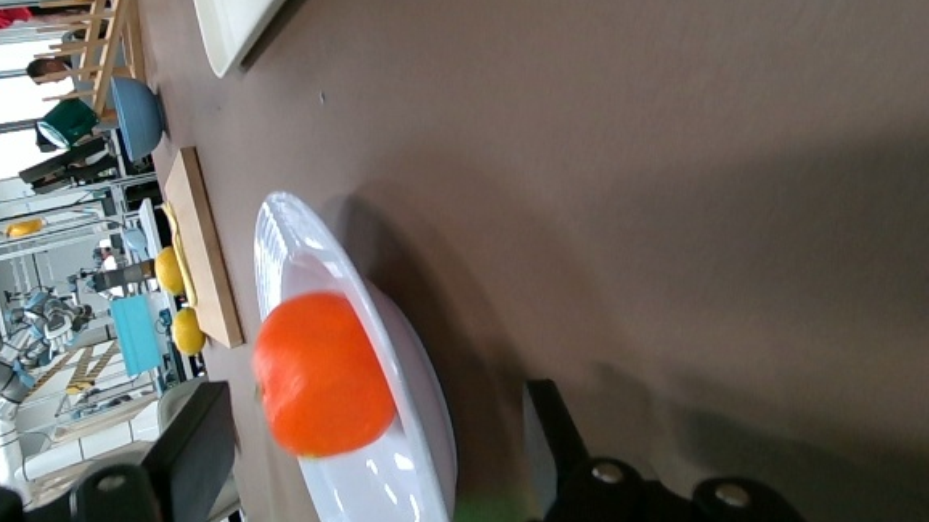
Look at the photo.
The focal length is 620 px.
Operator: Distance of the plate at <384, 495> from the gripper fingertips? Tell me briefly.
Robot: roughly 17.2cm
Operator: Is the separation between the orange at <327, 399> and the tool tip below 7cm? Return a boolean.
Robot: false
